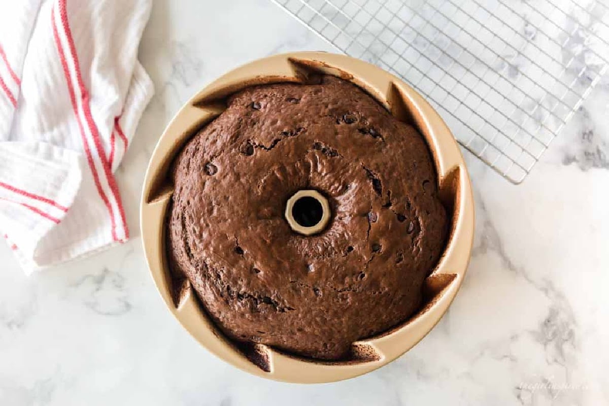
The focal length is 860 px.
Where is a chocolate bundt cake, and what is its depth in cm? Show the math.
Position in the image: (291, 261)
Endpoints: (189, 142), (420, 295)
Apparent span = √((420 - 189)² + (295 - 142)²) = 277 px
Actual span ≈ 21.6 cm
Distance = focal length · actual span / apparent span = 860 · 21.6 / 277 = 67.1 cm
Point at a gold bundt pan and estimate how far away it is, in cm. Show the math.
Position in the image: (403, 112)
Endpoints: (142, 198), (471, 234)
Apparent span = √((471 - 142)² + (234 - 198)²) = 331 px
Actual span ≈ 26.5 cm
Distance = focal length · actual span / apparent span = 860 · 26.5 / 331 = 68.9 cm
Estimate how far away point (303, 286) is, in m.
0.66
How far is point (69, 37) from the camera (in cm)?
82.1
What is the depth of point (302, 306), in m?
0.67
